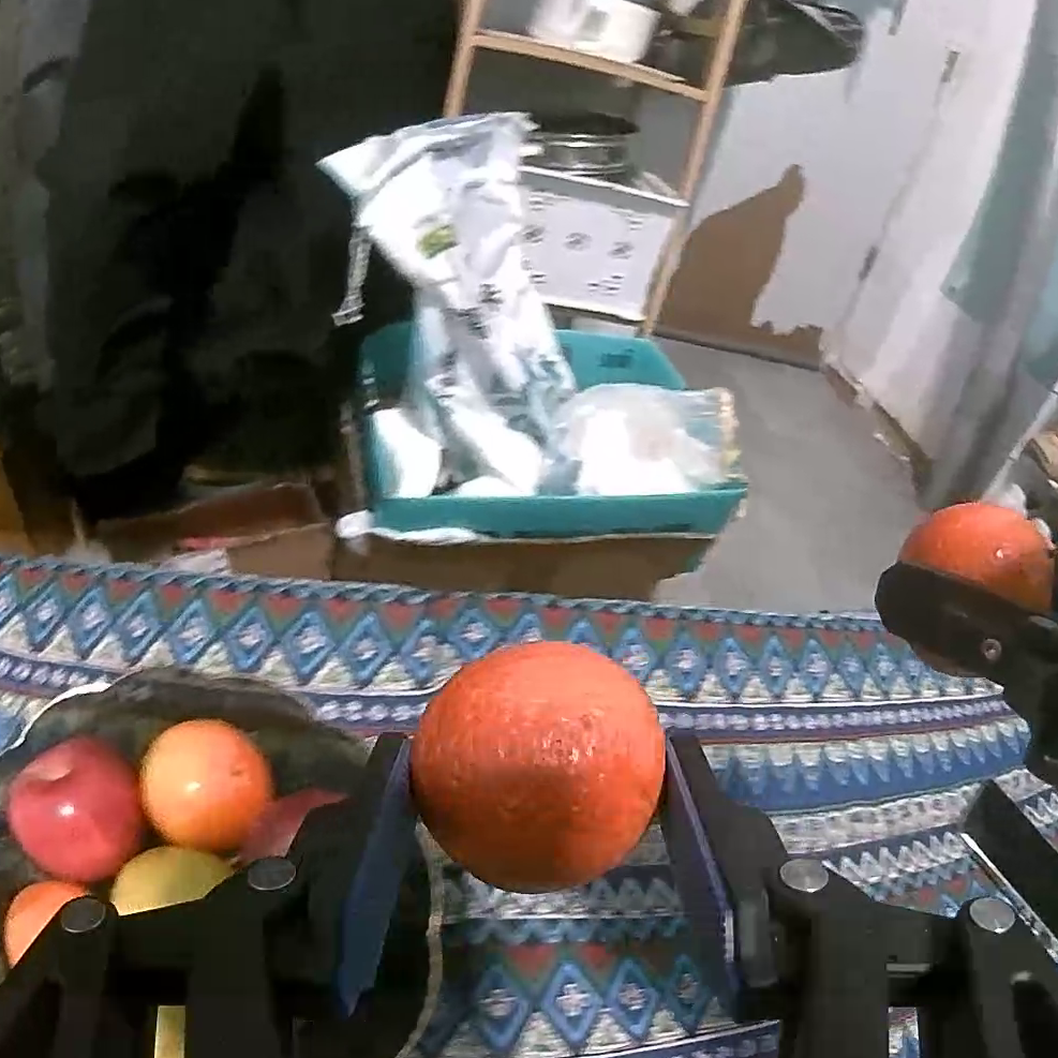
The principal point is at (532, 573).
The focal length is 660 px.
Question: Provide the 3D position vector of the red apple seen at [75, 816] in the camera's frame, axes x right, y down, z forward, in centimeters.
Answer: (-20.1, 10.5, 22.5)

